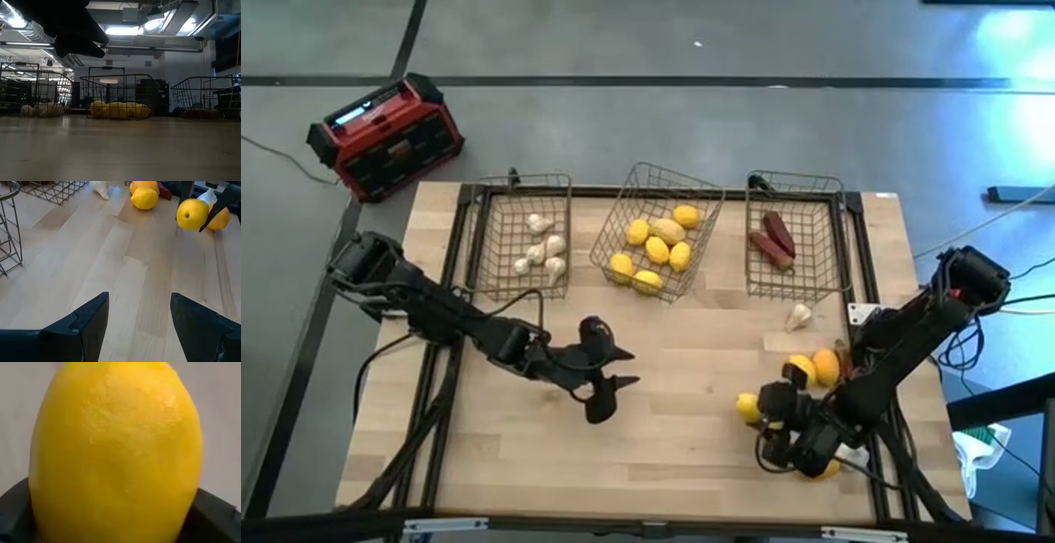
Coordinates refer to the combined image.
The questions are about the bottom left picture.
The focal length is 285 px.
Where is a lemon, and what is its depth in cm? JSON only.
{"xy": [115, 460], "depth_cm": 7.0}
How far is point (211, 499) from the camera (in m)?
0.080
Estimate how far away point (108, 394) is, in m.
0.072
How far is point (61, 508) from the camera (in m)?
0.074
